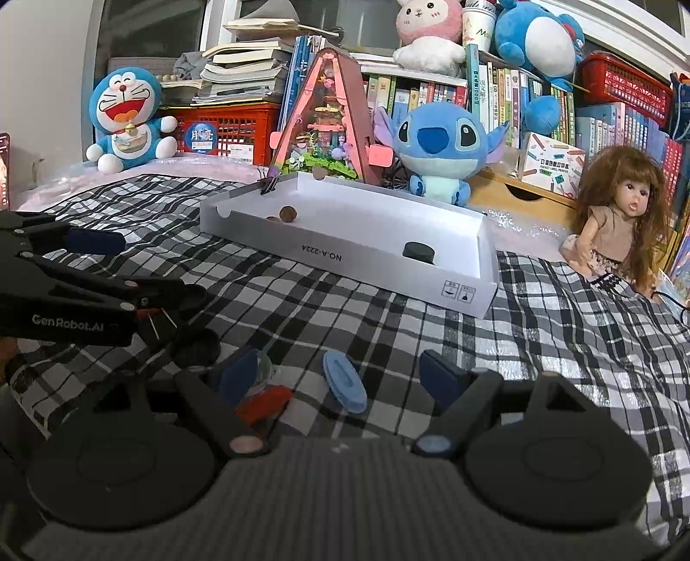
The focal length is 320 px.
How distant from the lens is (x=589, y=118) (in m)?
0.405

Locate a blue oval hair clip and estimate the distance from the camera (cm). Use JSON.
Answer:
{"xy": [344, 386], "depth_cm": 16.6}

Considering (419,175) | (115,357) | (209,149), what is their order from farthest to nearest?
(209,149) > (419,175) > (115,357)

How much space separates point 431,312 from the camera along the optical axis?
0.249 metres

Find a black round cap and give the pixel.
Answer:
[419,253]

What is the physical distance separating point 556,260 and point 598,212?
0.112 m

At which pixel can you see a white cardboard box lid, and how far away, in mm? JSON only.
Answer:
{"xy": [345, 255], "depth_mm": 270}

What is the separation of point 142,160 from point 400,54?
0.603 meters

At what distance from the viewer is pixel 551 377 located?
0.076 meters

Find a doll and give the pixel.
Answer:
(621, 229)

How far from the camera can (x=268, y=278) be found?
0.260 metres

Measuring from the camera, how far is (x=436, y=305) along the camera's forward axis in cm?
25.8

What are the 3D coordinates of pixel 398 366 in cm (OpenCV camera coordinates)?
(3.6, 5.7, 19.4)

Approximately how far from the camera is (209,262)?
0.901ft

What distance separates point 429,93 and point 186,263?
0.510 metres

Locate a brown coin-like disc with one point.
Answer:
(288,213)

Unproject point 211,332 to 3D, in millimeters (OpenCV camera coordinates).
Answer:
(-82, 36, 190)

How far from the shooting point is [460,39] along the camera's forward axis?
509 millimetres

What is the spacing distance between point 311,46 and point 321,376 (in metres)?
0.594

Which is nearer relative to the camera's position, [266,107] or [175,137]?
[266,107]

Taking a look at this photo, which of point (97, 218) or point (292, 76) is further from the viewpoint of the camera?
point (292, 76)

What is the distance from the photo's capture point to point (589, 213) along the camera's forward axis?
408 mm
